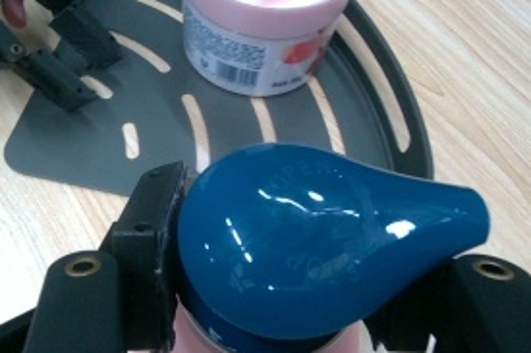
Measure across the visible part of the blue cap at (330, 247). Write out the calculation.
Actual size ≈ 3.7 cm
Endpoints: (263, 145), (373, 312)
Size in the image = sqrt((373 - 263)^2 + (312 - 145)^2) = 200 px
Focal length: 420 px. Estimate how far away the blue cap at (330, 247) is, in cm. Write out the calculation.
Depth = focal length * actual size / size in the image = 420 * 3.7 / 200 = 7.8 cm
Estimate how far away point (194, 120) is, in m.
0.249
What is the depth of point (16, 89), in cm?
25.3
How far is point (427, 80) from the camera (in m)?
0.277
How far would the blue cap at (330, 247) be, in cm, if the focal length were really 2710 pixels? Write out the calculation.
Depth = focal length * actual size / size in the image = 2710 * 3.7 / 200 = 50.1 cm
